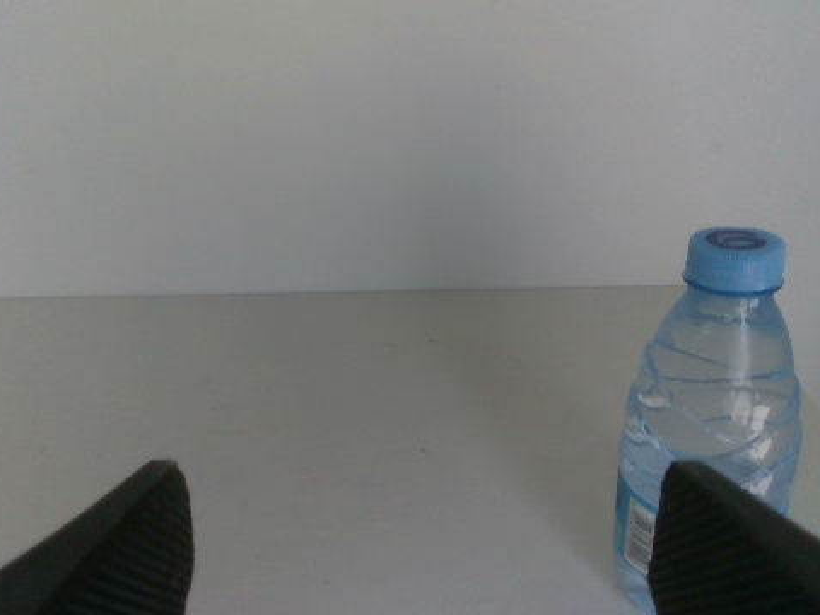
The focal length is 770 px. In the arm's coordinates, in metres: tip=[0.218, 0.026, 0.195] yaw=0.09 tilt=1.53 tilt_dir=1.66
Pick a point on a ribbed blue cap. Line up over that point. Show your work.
Ribbed blue cap: pixel (735, 255)
Where the gripper would land: below the picture
Gap right in the picture ~ 0.106 m
Gap up in the picture ~ 0.140 m
Picture right, in the arm's axes = (cos(yaw), sin(yaw)) = (cos(0.09), sin(0.09)) = (0.996, 0.090)
Picture up, in the arm's axes = (-sin(yaw), cos(yaw)) = (-0.090, 0.996)
Move = gap right * picture right + gap up * picture up = 0.106 * (0.996, 0.090) + 0.140 * (-0.090, 0.996) = (0.093, 0.149) m
New position = tip + move = (0.218, 0.026) + (0.093, 0.149) = (0.311, 0.175) m
Length of the move = sqrt(0.093**2 + 0.149**2) = 0.176 m
Lined up already (within 0.02 m)? 0.176 >= 0.02, so no
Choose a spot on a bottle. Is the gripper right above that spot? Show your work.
Bottle: pixel (716, 392)
Where the gripper would land: below the picture
Gap right in the picture ~ 0.106 m
Gap up in the picture ~ 0.139 m
Picture right, in the arm's axes = (cos(yaw), sin(yaw)) = (cos(0.09), sin(0.09)) = (0.996, 0.090)
Picture up, in the arm's axes = (-sin(yaw), cos(yaw)) = (-0.090, 0.996)
Move = gap right * picture right + gap up * picture up = 0.106 * (0.996, 0.090) + 0.139 * (-0.090, 0.996) = (0.093, 0.148) m
New position = tip + move = (0.218, 0.026) + (0.093, 0.148) = (0.311, 0.174) m
Length of the move = sqrt(0.093**2 + 0.148**2) = 0.175 m
Lined up (within 0.02 m)? 0.175 >= 0.02, so no
